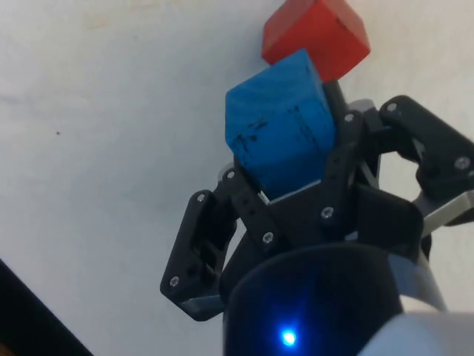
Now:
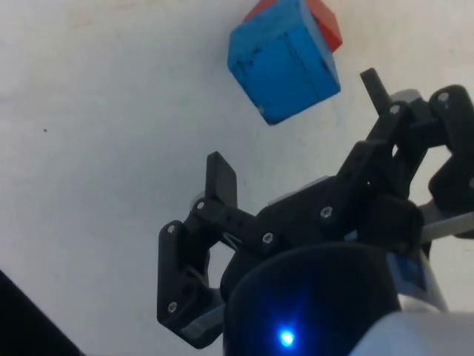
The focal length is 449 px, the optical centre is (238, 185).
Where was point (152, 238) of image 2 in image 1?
[165, 242]
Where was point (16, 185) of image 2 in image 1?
[30, 185]
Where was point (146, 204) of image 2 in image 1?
[160, 208]
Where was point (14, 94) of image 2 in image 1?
[29, 95]
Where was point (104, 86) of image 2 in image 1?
[120, 89]
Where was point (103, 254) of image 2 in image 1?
[115, 255]
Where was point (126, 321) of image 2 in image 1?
[137, 322]
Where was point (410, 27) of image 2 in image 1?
[443, 35]
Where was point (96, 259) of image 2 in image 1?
[108, 261]
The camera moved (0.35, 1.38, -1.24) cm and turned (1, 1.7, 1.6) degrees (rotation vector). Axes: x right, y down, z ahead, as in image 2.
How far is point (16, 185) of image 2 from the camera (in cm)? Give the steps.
Same point in image 1: (30, 185)
Lens distortion: small
Without the rotation = (30, 185) rotated by (-1, -1.7, -1.6) degrees = (14, 199)
Shift in y = 199 - 185 = 14 px
Pixels from centre = 199 - 185 = 14 px
Depth = (focal length * move down - pixels from centre * move ahead) / shift = (449 * 1.38 - 14 * (-1.24)) / 14 = (619.62 - (-17.36)) / 14 = 636.98 / 14 = 45.5 cm
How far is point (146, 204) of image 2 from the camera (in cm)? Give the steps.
Same point in image 1: (160, 208)
Lens distortion: small
Without the rotation = (160, 208) rotated by (-1, -1.7, -1.6) degrees = (147, 218)
Shift in y = 218 - 204 = 14 px
Pixels from centre = 218 - 185 = 33 px
Depth = (focal length * move down - pixels from centre * move ahead) / shift = (449 * 1.38 - 33 * (-1.24)) / 14 = (619.62 - (-40.92)) / 14 = 660.54 / 14 = 47.2 cm
